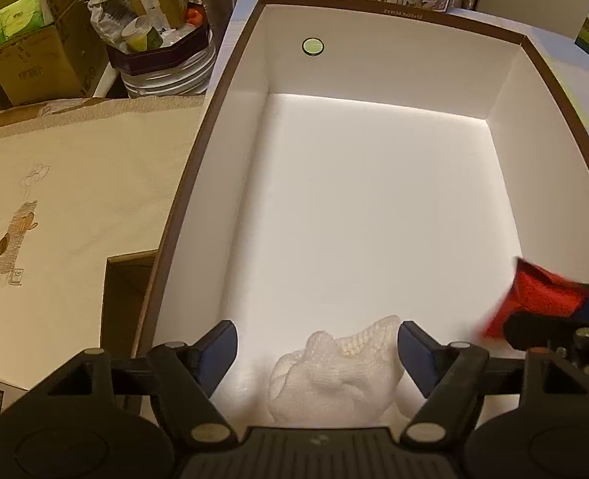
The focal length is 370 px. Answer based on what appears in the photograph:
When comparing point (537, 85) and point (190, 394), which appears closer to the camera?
point (190, 394)

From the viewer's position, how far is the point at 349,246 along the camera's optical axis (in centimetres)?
27.3

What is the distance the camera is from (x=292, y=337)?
24.0 centimetres

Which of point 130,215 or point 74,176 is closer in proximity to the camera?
point 130,215

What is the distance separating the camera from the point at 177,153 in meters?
0.693

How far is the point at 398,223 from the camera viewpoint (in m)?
0.283

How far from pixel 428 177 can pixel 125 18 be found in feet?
3.008

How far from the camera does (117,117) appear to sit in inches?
29.81

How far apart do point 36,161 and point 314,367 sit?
2.812 feet

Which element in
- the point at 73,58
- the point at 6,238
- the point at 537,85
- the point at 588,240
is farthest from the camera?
the point at 73,58

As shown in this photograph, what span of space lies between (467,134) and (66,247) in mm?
664

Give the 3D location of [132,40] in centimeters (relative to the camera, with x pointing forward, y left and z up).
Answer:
(77.4, 42.2, 50.4)

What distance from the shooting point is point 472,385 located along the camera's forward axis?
0.240ft

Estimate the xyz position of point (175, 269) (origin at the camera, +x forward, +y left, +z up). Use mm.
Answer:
(154, 52, -13)

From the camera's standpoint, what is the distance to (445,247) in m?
0.271

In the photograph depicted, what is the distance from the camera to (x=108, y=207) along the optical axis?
63.2 centimetres

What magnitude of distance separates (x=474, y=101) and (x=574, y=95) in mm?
242

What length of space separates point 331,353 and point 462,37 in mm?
284

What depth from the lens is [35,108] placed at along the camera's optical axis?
0.797 m

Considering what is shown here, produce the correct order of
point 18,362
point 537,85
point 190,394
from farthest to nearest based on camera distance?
point 18,362
point 537,85
point 190,394

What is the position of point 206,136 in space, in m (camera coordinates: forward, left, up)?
(0.182, 0.046, 0.053)

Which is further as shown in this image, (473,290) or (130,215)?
(130,215)

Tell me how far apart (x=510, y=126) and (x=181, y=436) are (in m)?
0.353
